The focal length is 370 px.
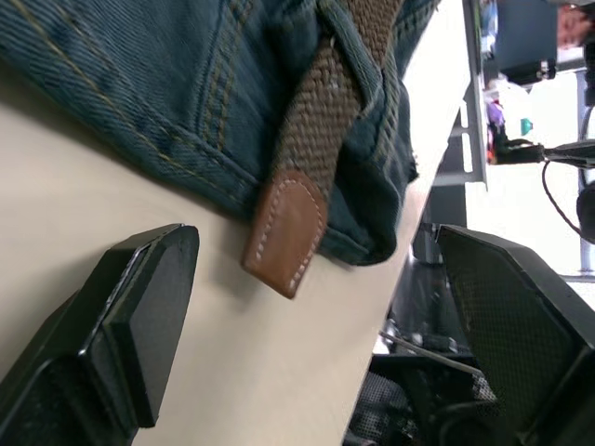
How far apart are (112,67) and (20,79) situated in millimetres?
18

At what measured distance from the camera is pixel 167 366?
76mm

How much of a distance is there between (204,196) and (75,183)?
3.7 cm

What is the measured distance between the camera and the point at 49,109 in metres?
0.079

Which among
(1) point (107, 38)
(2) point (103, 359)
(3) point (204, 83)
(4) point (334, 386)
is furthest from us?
(4) point (334, 386)

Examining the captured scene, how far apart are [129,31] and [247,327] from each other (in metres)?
0.097

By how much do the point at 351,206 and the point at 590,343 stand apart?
13.2 cm

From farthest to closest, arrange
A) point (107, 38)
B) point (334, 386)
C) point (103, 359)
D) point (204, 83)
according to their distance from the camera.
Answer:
1. point (334, 386)
2. point (204, 83)
3. point (107, 38)
4. point (103, 359)

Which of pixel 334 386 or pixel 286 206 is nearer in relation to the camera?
pixel 286 206

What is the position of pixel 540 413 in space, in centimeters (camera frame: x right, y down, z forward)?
(4.3, 3.3, 6.3)

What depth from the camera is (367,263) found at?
206 mm

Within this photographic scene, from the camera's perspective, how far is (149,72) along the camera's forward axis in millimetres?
87

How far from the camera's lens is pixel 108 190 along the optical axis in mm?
91

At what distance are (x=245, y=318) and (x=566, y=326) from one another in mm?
97

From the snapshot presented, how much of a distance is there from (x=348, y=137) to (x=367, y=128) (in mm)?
13

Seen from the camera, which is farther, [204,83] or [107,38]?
[204,83]

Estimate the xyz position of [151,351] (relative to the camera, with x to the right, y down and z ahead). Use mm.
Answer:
(-27, 24, 67)

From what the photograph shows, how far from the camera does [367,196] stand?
18.0cm

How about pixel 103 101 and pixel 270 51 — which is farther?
pixel 270 51

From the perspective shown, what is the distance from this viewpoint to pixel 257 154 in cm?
11.9

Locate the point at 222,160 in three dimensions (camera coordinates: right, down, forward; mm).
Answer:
(-22, -18, 106)

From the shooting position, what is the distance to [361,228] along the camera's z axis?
0.191m

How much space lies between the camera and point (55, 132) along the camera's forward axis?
0.080 m
